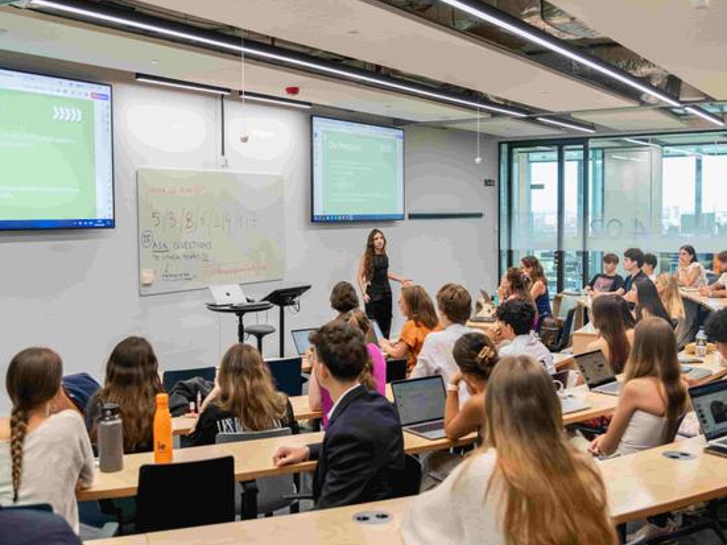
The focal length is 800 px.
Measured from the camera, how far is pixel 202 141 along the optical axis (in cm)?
831

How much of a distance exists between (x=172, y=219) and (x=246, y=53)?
2101 mm

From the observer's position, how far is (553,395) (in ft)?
7.54

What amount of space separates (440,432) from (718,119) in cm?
944

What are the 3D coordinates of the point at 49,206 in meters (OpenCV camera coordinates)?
(-2.66, -0.56, 6.69)

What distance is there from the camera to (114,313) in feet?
24.3

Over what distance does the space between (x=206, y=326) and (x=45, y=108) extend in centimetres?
284

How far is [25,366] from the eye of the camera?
2.82 meters

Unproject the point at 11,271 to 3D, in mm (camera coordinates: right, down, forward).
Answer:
(-2916, -11, 6521)

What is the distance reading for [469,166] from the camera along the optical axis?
1301cm

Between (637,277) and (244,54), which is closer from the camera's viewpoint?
(244,54)

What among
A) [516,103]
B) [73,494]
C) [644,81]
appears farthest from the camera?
[516,103]

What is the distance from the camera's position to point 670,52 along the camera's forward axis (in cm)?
655

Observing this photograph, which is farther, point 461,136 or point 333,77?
point 461,136

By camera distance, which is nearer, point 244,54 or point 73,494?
point 73,494

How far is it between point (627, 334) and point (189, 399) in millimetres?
2980

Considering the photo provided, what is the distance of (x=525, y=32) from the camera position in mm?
5528

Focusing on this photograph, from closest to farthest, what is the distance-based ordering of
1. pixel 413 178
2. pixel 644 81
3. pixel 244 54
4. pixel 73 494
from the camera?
pixel 73 494
pixel 244 54
pixel 644 81
pixel 413 178

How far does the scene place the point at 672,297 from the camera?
24.1 ft

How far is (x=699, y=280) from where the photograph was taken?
10.3m

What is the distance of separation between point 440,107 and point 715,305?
12.8 ft

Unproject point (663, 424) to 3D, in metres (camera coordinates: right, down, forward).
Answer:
(1.43, 0.72, 3.83)

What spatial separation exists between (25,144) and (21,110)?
0.91 ft
